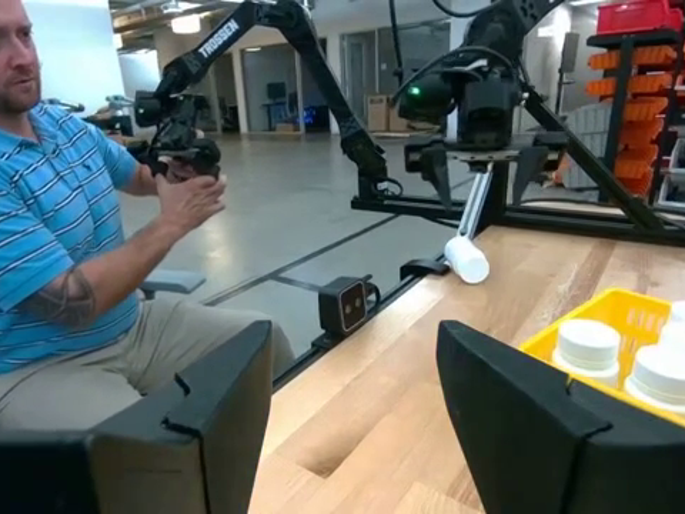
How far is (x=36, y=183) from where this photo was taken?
60.5 centimetres

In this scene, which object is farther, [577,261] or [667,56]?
[667,56]

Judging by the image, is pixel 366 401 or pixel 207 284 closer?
pixel 366 401

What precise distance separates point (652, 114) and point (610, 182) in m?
1.992

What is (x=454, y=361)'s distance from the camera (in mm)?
97

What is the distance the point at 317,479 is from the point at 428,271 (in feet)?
1.187

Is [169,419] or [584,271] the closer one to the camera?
[169,419]

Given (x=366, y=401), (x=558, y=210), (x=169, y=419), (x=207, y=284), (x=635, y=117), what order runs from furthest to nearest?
(x=207, y=284), (x=635, y=117), (x=558, y=210), (x=366, y=401), (x=169, y=419)

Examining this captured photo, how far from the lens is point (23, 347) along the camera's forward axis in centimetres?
65.4

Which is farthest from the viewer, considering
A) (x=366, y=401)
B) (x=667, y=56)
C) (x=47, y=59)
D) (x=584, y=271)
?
(x=47, y=59)

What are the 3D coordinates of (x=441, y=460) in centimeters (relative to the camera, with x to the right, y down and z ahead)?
(6.7, 13.8, 31.7)

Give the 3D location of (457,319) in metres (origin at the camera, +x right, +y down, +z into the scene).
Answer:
(0.121, 0.066, 0.501)

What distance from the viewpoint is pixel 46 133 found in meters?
0.651

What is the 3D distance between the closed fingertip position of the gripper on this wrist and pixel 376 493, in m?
0.226

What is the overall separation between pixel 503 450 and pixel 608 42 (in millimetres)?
2721

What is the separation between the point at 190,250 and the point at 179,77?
275.9cm

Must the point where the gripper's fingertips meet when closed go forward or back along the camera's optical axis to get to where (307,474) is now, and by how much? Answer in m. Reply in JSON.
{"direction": "forward", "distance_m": 0.199}

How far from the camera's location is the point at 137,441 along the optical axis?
0.137 ft

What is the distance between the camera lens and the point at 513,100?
533mm

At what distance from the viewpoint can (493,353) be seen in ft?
0.284

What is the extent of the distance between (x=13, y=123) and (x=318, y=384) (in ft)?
1.866

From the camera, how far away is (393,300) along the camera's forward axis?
548 millimetres

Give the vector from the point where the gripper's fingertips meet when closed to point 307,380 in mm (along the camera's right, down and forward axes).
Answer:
(-34, 91, 300)

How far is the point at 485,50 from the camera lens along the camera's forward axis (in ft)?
1.824

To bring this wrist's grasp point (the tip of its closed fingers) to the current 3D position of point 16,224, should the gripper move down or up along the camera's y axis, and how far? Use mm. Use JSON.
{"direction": "up", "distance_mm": 60}

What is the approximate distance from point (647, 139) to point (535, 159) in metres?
2.237

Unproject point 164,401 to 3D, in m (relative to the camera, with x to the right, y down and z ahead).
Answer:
(-0.025, 0.021, 0.064)
